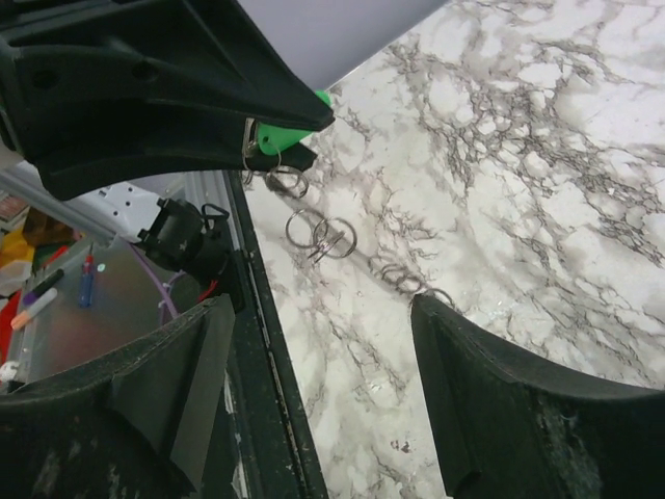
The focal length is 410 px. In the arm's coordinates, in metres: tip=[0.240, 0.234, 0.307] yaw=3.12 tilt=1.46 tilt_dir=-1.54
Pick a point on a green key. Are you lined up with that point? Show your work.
Green key: pixel (275, 139)
Spot straight below the gripper: (473, 432)
Error right in the picture: about -0.020 m
Error up in the picture: about 0.089 m
Picture right, in the arm's axes = (cos(yaw), sin(yaw)) = (cos(3.12), sin(3.12)) = (-1.000, 0.022)
Picture up, in the arm's axes = (-sin(yaw), cos(yaw)) = (-0.022, -1.000)
Move = error right * picture right + error up * picture up = -0.020 * (-1.000, 0.022) + 0.089 * (-0.022, -1.000) = (0.018, -0.089) m
Goal = tip + move = (0.240, 0.234) + (0.018, -0.089) = (0.258, 0.145) m
Distance to move = sqrt(0.018^2 + (-0.089)^2) = 0.091 m
Lined up (within 0.02 m)? 0.091 >= 0.02, so no
